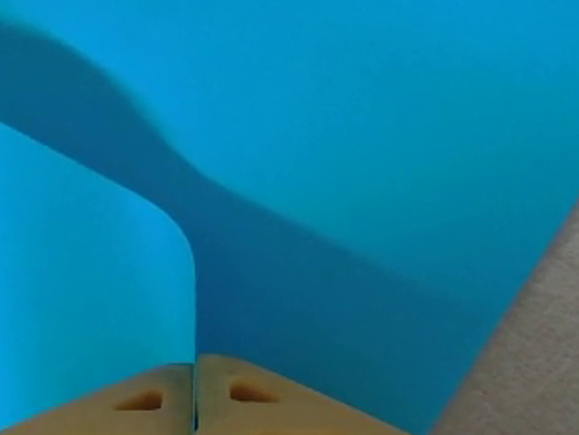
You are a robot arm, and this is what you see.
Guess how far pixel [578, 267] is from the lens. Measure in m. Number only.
0.096
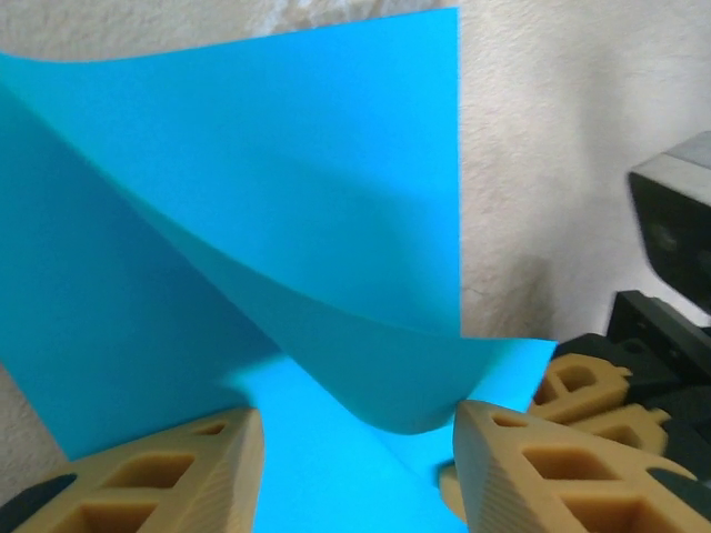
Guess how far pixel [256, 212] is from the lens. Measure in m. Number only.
0.080
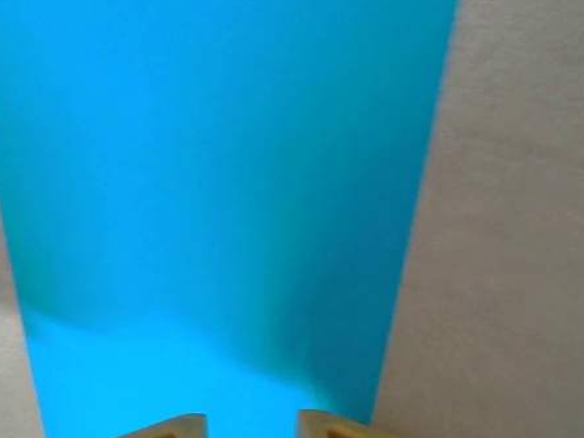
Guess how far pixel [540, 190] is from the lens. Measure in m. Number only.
0.068
